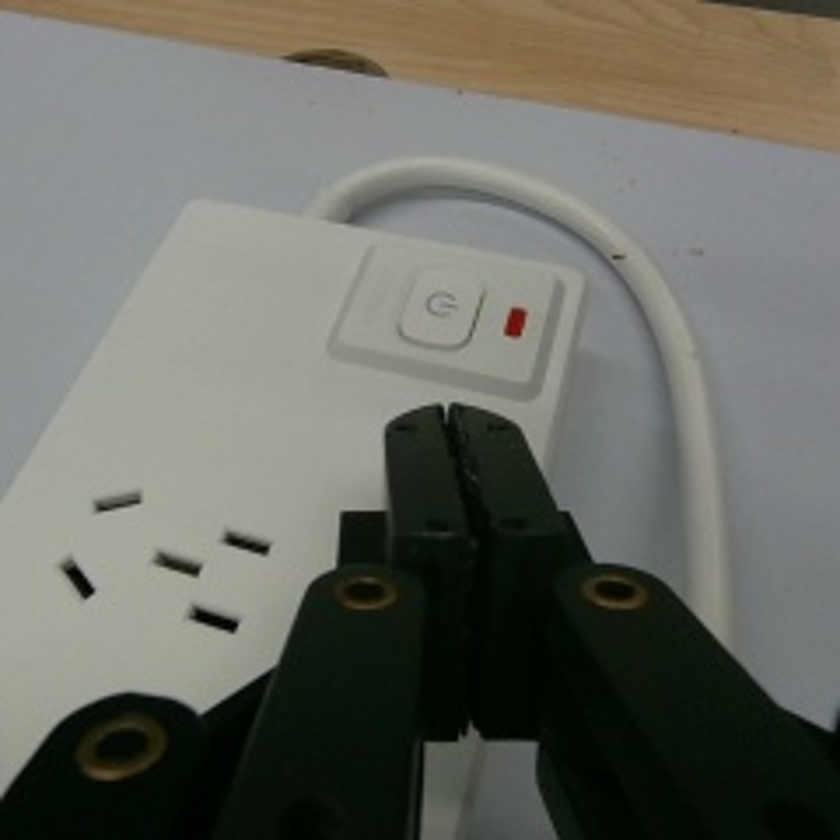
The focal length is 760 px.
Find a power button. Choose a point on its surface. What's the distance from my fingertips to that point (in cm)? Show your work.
Where the fingertips would meet: pixel (440, 463), depth ~ 11.2 cm
Power button: pixel (446, 295), depth ~ 14.3 cm
Forward = object depth - fingertip depth = 14.3 - 11.2 = 3.1 cm
Right of the fingertips ~ 0.4 cm
Down from the fingertips ~ -3.0 cm
Total distance = sqrt(forward**2 + right**2 + down**2) = sqrt(3.1**2 + 0.4**2 + (-3.0)**2) = 4.3 cm
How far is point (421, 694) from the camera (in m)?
0.06
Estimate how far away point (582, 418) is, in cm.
15.9
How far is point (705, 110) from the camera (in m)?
0.24
